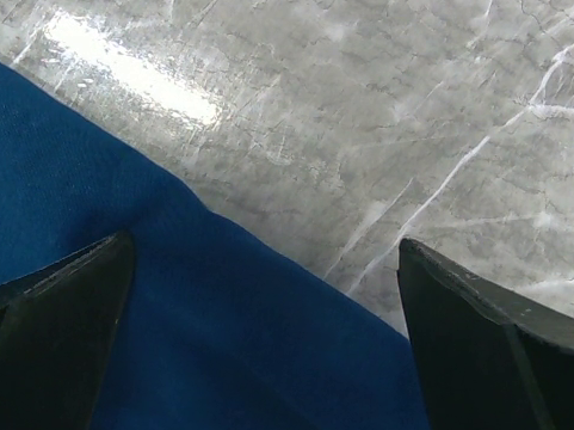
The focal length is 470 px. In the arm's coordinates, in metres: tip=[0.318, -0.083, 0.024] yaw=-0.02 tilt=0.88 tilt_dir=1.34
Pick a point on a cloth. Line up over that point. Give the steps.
Cloth: pixel (247, 368)
Spot straight below the gripper: (255, 242)
Offset right in the picture ≈ -0.003 m
Offset up in the picture ≈ -0.044 m
Picture right, in the arm's axes = (cos(yaw), sin(yaw)) = (cos(-0.02), sin(-0.02)) = (1.000, -0.020)
Picture up, in the arm's axes = (-sin(yaw), cos(yaw)) = (0.020, 1.000)
Move = offset right × picture right + offset up × picture up = -0.003 × (1.000, -0.020) + (-0.044) × (0.020, 1.000) = (-0.004, -0.044) m
New position = tip + move = (0.318, -0.083) + (-0.004, -0.044) = (0.314, -0.127) m
Length of the move = √((-0.004)² + (-0.044)²) = 0.044 m
Already lined up (within 0.02 m)? 0.044 ≥ 0.02, so no
